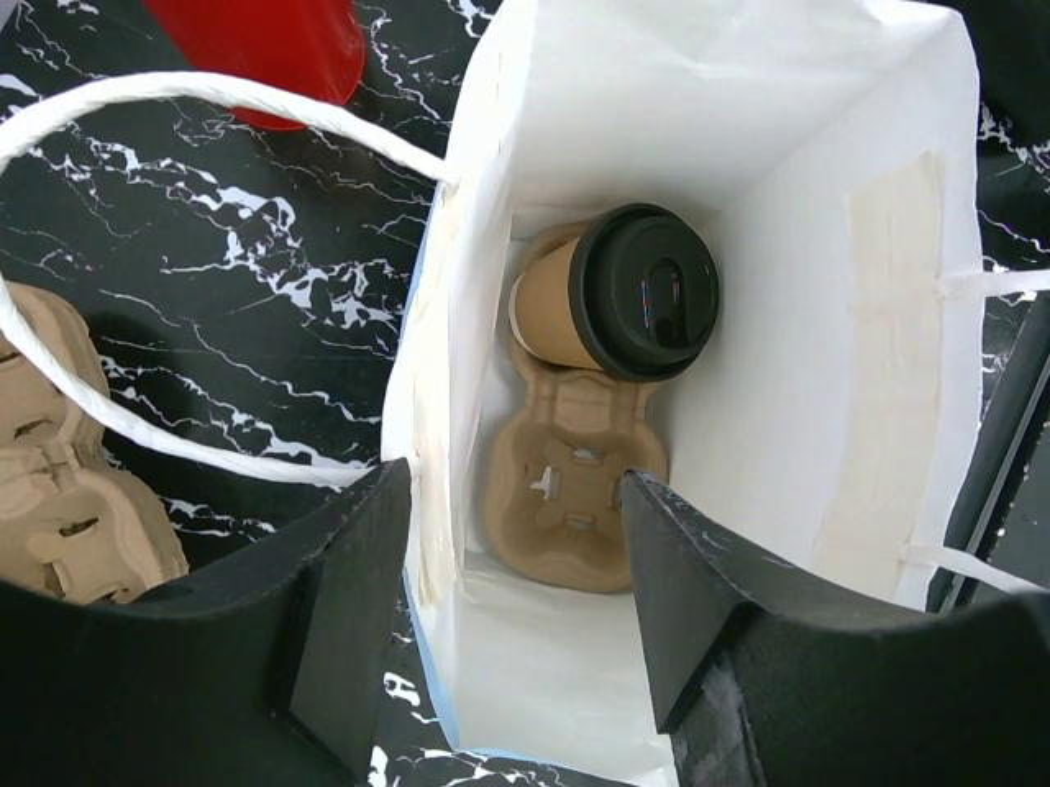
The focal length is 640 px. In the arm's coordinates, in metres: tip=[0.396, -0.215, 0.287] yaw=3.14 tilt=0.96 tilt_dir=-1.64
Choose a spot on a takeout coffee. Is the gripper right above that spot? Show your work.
Takeout coffee: at (620, 302)
Where the gripper would land: (488, 467)
Gap right in the picture ~ 0.057 m
Gap up in the picture ~ 0.078 m
Picture right, in the arm's axes = (cos(yaw), sin(yaw)) = (cos(3.14), sin(3.14)) = (-1.000, 0.002)
Picture up, in the arm's axes = (-sin(yaw), cos(yaw)) = (-0.002, -1.000)
Move = gap right * picture right + gap up * picture up = 0.057 * (-1.000, 0.002) + 0.078 * (-0.002, -1.000) = (-0.057, -0.078) m
New position = tip + move = (0.396, -0.215) + (-0.057, -0.078) = (0.339, -0.293) m
Length of the move = sqrt((-0.057)**2 + (-0.078)**2) = 0.097 m
Lined up (within 0.02 m)? 0.097 >= 0.02, so no
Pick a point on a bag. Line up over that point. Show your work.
Bag: at (799, 127)
Where the gripper would land: (488, 467)
Gap right in the picture ~ 0.108 m
Gap up in the picture ~ 0.128 m
Picture right, in the arm's axes = (cos(yaw), sin(yaw)) = (cos(3.14), sin(3.14)) = (-1.000, 0.002)
Picture up, in the arm's axes = (-sin(yaw), cos(yaw)) = (-0.002, -1.000)
Move = gap right * picture right + gap up * picture up = 0.108 * (-1.000, 0.002) + 0.128 * (-0.002, -1.000) = (-0.108, -0.128) m
New position = tip + move = (0.396, -0.215) + (-0.108, -0.128) = (0.288, -0.343) m
Length of the move = sqrt((-0.108)**2 + (-0.128)**2) = 0.167 m
Lined up already (within 0.02 m)? 0.167 >= 0.02, so no
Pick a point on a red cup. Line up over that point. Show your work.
Red cup: at (301, 48)
Where the gripper would land: (488, 467)
Gap right in the picture ~ -0.106 m
Gap up in the picture ~ 0.225 m
Picture right, in the arm's axes = (cos(yaw), sin(yaw)) = (cos(3.14), sin(3.14)) = (-1.000, 0.002)
Picture up, in the arm's axes = (-sin(yaw), cos(yaw)) = (-0.002, -1.000)
Move = gap right * picture right + gap up * picture up = -0.106 * (-1.000, 0.002) + 0.225 * (-0.002, -1.000) = (0.106, -0.225) m
New position = tip + move = (0.396, -0.215) + (0.106, -0.225) = (0.502, -0.440) m
Length of the move = sqrt(0.106**2 + (-0.225)**2) = 0.249 m
Lined up already (within 0.02 m)? 0.249 >= 0.02, so no
